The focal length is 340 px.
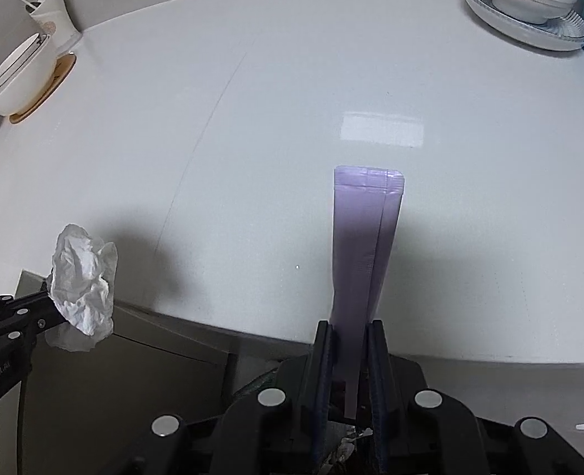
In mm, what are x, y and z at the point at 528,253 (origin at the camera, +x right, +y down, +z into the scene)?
(171, 11, 208)

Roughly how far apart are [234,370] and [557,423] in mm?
1052

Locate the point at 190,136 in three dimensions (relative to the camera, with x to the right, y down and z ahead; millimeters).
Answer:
(-104, -99, 322)

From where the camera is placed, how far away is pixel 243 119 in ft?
1.04

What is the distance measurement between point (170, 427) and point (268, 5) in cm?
53.3

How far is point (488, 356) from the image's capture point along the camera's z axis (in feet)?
0.61

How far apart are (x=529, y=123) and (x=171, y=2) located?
0.65m

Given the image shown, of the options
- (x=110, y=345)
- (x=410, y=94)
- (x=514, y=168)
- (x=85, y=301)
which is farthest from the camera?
(x=110, y=345)

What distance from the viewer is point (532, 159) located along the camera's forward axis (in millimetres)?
241

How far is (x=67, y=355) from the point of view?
0.40 meters

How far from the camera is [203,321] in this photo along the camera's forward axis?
0.777 feet

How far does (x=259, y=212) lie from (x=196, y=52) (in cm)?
28.4

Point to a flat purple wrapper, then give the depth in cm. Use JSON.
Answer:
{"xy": [364, 242], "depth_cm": 11.8}

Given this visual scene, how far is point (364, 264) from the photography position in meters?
0.12

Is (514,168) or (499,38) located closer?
(514,168)

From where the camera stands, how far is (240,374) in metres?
1.00

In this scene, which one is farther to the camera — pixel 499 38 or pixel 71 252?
pixel 499 38

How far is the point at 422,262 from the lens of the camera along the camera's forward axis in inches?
8.78
